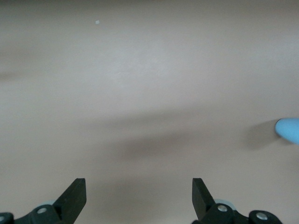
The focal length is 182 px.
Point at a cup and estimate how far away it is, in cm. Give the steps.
Position in the image: (288, 130)
Edge pixels: (286, 118), (286, 140)
Size in pixels = 140 - 118 = 22 px
Physical size: about 6.5 cm
Distance = focal length * physical size / size in pixels = 182 * 6.5 / 22 = 53.8 cm
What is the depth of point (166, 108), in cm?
53.3
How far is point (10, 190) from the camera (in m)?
0.546
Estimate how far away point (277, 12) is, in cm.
50.8
